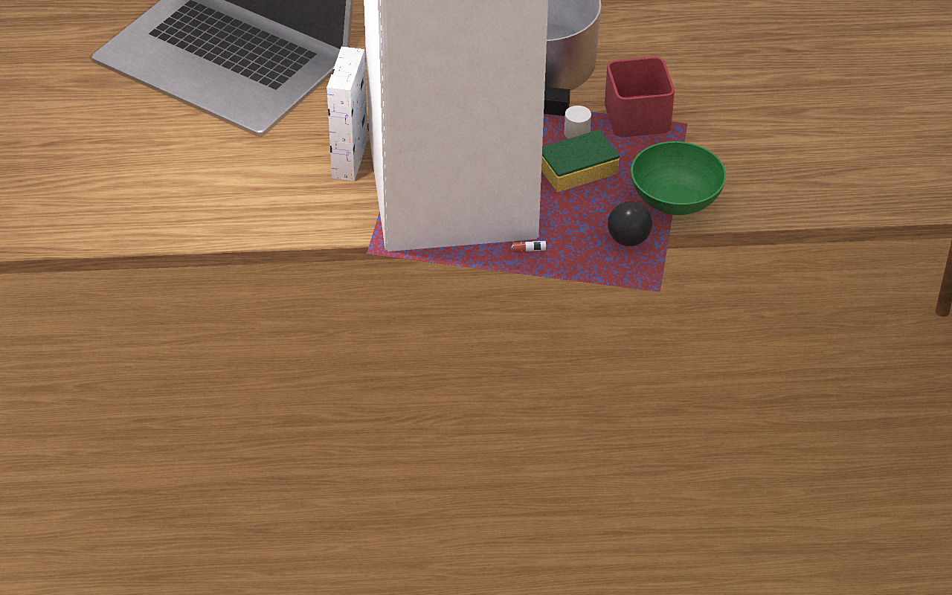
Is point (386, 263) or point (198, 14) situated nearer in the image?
point (198, 14)

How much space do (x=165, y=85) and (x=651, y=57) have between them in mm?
782

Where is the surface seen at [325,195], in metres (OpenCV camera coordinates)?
(-0.231, -0.157, 3.220)

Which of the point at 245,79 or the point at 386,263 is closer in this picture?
the point at 245,79

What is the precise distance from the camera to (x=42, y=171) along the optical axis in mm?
3253

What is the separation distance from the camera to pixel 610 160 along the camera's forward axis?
323.0 cm

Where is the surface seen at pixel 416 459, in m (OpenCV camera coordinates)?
(-0.110, 0.300, 3.894)

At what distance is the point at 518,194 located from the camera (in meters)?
3.085

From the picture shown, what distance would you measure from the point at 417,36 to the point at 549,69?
53.5cm

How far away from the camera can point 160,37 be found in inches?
136.66

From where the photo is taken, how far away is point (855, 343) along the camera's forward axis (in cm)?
411.3

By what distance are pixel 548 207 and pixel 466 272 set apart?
1.054 metres

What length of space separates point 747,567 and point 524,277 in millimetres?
827

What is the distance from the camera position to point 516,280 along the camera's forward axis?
13.878 ft

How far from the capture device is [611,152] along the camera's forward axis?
3.237m

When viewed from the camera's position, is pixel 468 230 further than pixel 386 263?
No

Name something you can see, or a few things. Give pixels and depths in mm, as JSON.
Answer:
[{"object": "sponge", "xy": [579, 161], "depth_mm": 3222}, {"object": "block", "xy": [556, 100], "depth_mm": 3338}]

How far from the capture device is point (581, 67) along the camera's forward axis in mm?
3385
